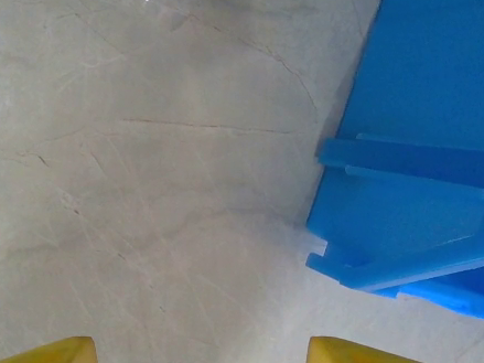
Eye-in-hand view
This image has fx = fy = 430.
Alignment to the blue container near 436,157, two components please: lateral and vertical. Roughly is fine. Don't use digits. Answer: right one hundred four millimetres and up five millimetres
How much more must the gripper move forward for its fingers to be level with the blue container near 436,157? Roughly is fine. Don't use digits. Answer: one hundred nine millimetres
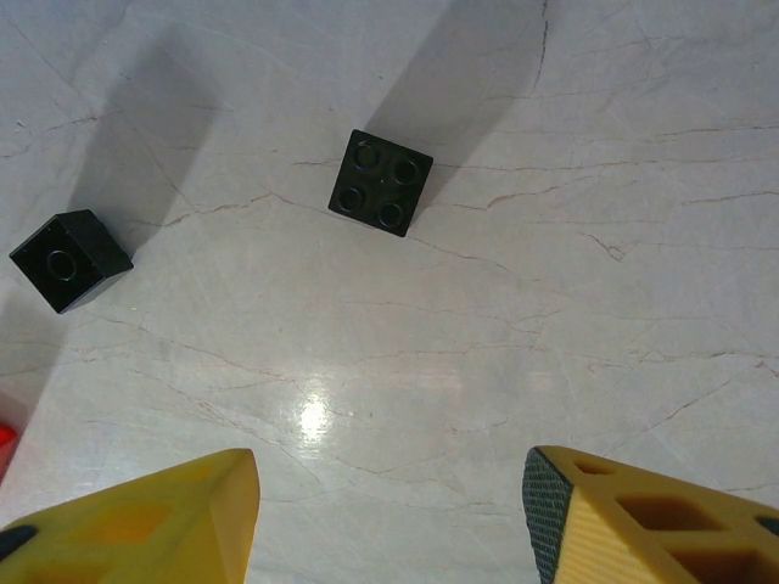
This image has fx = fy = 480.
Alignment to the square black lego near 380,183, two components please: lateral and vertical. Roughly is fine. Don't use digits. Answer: left three millimetres and up thirty-one millimetres
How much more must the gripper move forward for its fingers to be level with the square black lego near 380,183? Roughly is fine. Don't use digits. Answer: one hundred eight millimetres
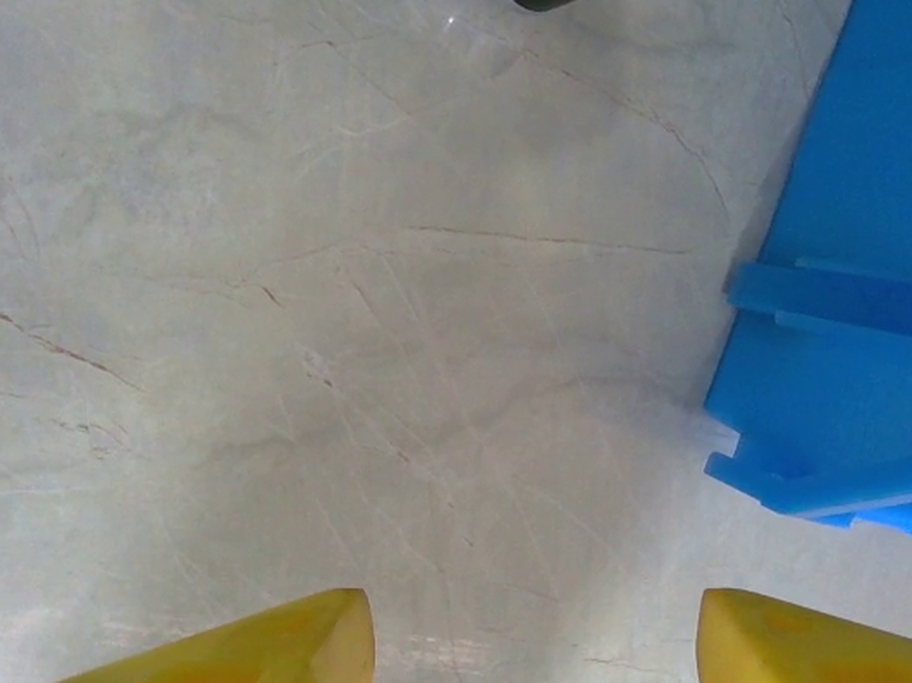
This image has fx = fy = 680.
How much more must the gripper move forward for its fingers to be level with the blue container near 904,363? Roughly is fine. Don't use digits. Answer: ninety-six millimetres
